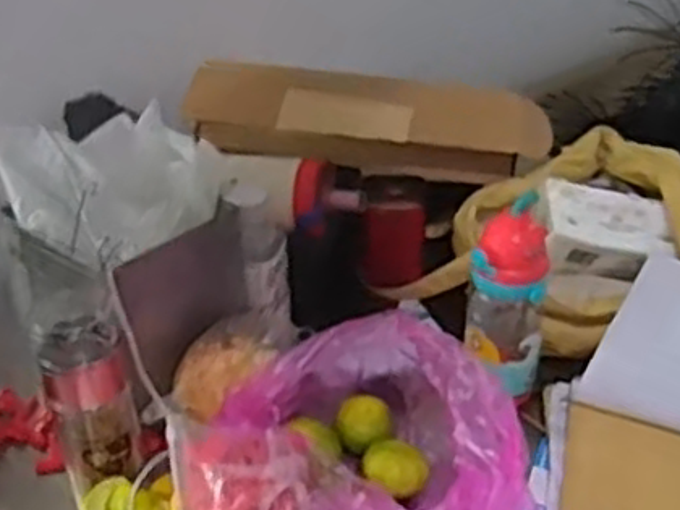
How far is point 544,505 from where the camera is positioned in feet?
2.821

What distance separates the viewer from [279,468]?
852 millimetres

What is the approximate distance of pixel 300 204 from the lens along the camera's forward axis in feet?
3.483

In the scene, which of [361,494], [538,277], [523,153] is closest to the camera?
[361,494]

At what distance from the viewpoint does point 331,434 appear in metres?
0.934

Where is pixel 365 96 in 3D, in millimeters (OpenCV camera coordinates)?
(28, -173, 1125)

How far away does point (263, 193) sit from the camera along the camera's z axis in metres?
1.024

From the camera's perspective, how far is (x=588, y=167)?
112.0cm

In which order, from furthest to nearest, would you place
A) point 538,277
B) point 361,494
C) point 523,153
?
point 523,153
point 538,277
point 361,494

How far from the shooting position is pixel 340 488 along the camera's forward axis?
840 millimetres

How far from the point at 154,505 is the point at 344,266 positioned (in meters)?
0.358

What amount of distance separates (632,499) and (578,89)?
0.991 meters

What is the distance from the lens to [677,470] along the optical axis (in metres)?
0.882

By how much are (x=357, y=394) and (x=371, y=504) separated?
190mm

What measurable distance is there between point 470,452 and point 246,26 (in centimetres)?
99.8

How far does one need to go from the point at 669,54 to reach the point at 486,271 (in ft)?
2.916

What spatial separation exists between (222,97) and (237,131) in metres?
0.042

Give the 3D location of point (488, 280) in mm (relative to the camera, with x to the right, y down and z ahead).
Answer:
(134, 23, 921)

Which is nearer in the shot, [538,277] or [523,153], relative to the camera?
[538,277]

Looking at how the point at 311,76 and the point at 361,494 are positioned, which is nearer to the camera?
the point at 361,494

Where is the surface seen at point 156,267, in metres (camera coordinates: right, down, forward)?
(-0.157, 0.011, 0.913)

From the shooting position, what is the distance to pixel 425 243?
118.4 cm
